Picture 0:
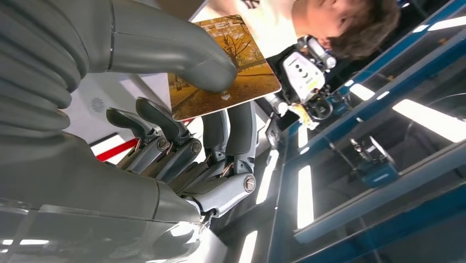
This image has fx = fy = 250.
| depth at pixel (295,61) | 2.3 m |
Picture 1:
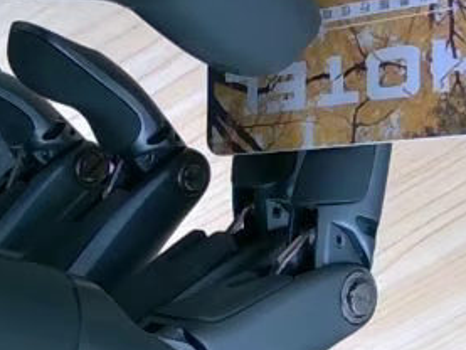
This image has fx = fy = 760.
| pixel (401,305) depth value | 0.3 m |
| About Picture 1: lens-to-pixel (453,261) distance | 0.3 m |
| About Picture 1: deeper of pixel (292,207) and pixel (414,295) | pixel (414,295) |
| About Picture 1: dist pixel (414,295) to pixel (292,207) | 0.2 m |
